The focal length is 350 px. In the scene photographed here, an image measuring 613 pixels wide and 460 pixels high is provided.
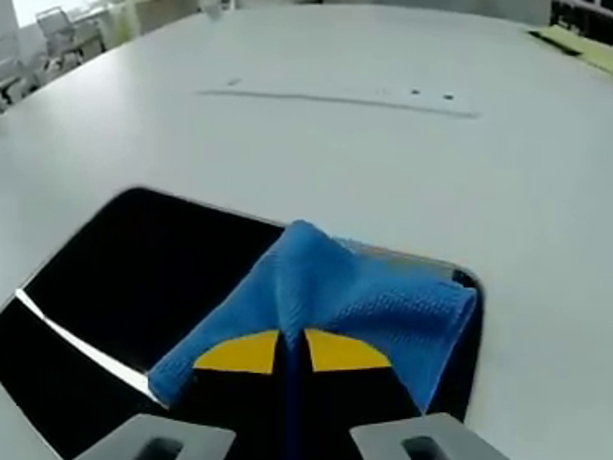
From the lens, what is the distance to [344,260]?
0.141m

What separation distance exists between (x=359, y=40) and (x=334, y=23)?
0.457ft

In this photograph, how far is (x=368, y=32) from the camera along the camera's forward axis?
1.651 feet

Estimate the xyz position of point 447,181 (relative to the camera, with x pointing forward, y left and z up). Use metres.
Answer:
(0.212, -0.092, 0.029)

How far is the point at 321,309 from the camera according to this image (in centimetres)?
12.6

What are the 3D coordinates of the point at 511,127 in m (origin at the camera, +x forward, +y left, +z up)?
(0.255, -0.182, 0.081)

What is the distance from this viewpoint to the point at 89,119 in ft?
1.109

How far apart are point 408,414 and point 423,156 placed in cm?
19.6

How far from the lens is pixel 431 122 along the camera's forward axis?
0.268 meters

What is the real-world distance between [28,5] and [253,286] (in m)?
5.147

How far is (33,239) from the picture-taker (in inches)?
7.61

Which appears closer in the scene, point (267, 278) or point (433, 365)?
point (433, 365)

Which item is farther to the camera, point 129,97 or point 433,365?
point 129,97

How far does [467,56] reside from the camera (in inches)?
15.56

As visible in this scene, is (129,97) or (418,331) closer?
(418,331)

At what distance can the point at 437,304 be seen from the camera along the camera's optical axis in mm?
111

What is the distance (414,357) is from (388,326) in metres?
0.016

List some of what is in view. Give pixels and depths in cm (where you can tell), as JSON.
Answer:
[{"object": "folded blue cleaning cloth", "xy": [332, 298], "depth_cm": 12.9}, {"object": "dark rectangular mirror", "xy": [147, 301]}, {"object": "long thin white strip", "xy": [344, 101], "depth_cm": 30.5}]
